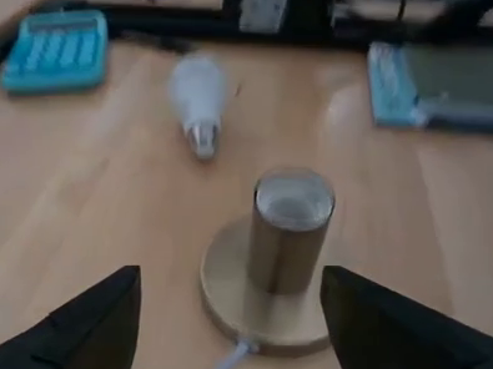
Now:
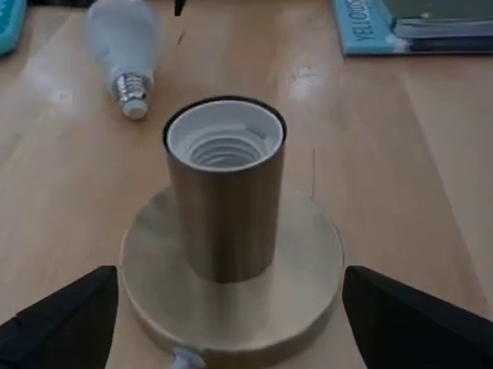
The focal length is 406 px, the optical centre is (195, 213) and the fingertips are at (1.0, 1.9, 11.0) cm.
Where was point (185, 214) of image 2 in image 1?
[254, 246]
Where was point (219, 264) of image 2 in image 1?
[273, 282]
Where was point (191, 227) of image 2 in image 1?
[257, 255]
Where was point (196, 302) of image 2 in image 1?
[253, 305]
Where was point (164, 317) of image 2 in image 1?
[230, 313]
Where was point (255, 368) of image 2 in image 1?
[292, 357]
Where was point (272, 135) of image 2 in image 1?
[323, 201]
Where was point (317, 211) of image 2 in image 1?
[342, 246]
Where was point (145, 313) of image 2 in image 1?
[217, 310]
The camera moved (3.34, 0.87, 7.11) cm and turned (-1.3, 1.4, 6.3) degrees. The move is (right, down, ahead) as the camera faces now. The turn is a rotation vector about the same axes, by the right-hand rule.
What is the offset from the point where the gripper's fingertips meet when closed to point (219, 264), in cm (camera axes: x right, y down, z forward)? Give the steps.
In image 1: (273, 282)
Lens distortion: small
With the camera's turn undone = (273, 282) rotated by (1.3, -1.4, -6.3) degrees = (269, 264)
Parallax in x = 269 - 219 = 50 px
Pixels from centre = 269 - 195 = 74 px
Depth = (focal length * move right - pixels from centre * move ahead) / parallax = (406 * 3.34 - 74 * 7.11) / 50 = (1356.04 - 526.14) / 50 = 829.9 / 50 = 16.6 cm
Right of the camera = (x - centre x) * depth / focal length = (219 - 195) * 16.6 / 406 = 1.0 cm
Down from the camera = (y - centre y) * depth / focal length = (264 - 213) * 16.6 / 406 = 2.1 cm
From the fingertips = (right, down, depth) - fingertips = (1.0, 2.1, 16.6) - (1.0, 1.9, 11.0) = (0.0, 0.2, 5.6) cm
Is that point where the fingertips would close? no
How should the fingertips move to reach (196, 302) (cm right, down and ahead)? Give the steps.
In image 1: (253, 305)
Lens distortion: small
With the camera's turn undone = (253, 305) rotated by (1.3, -1.4, -6.3) degrees = (252, 289)
Parallax in x = 252 - 196 = 56 px
Pixels from centre = 252 - 195 = 57 px
Depth = (focal length * move right - pixels from centre * move ahead) / parallax = (406 * 3.34 - 57 * 7.11) / 56 = (1356.04 - 405.27) / 56 = 950.77 / 56 = 17.0 cm
Right of the camera = (x - centre x) * depth / focal length = (196 - 195) * 17.0 / 406 = 0.0 cm
Down from the camera = (y - centre y) * depth / focal length = (302 - 213) * 17.0 / 406 = 3.7 cm
From the fingertips = (right, down, depth) - fingertips = (0.0, 3.7, 17.0) - (1.0, 1.9, 11.0) = (-1.0, 1.8, 6.0) cm
Is that point where the fingertips would close? no
